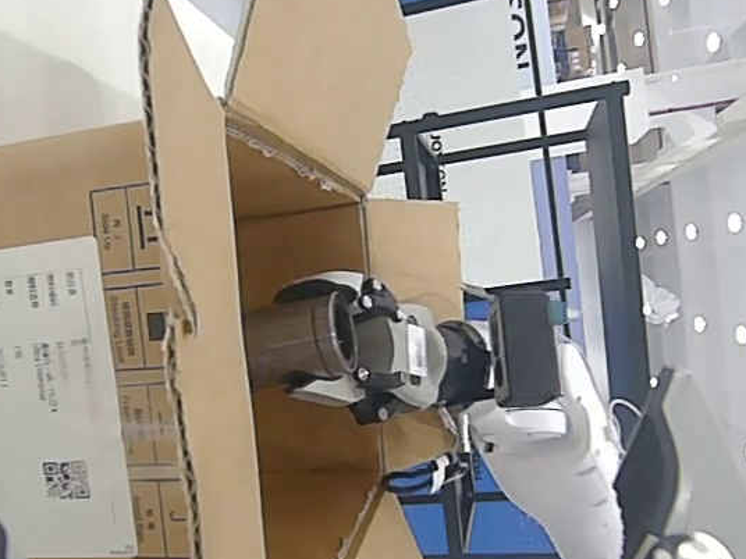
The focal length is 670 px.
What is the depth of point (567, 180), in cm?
321.5
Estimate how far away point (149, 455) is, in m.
0.260
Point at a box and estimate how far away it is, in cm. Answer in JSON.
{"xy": [71, 287], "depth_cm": 25.7}
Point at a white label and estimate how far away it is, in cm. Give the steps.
Location: (34, 378)
Endpoints: (16, 247), (59, 556)
Size in pixels = √((59 − 16)² + (556 − 247)²) = 312 px
Physical size ≈ 12.7 cm
Depth = focal length × physical size / size in pixels = 670 × 12.7 / 312 = 27.3 cm
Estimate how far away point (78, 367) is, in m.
0.261
